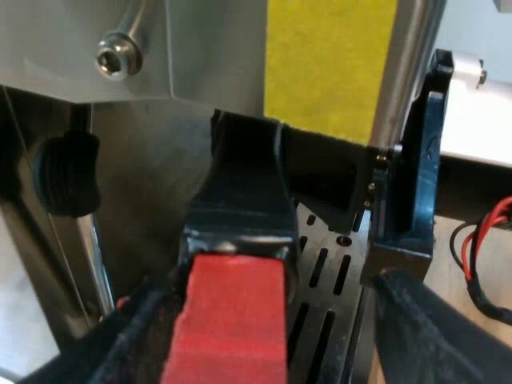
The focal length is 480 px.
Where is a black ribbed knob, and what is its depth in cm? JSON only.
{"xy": [68, 172], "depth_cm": 16.4}
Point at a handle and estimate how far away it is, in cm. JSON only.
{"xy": [240, 216], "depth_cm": 11.3}
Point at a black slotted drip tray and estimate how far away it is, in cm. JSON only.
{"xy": [320, 276], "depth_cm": 30.6}
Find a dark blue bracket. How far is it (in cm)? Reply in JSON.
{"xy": [420, 176], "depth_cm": 17.0}
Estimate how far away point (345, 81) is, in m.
0.100
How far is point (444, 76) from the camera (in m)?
0.192
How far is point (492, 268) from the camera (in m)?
0.403
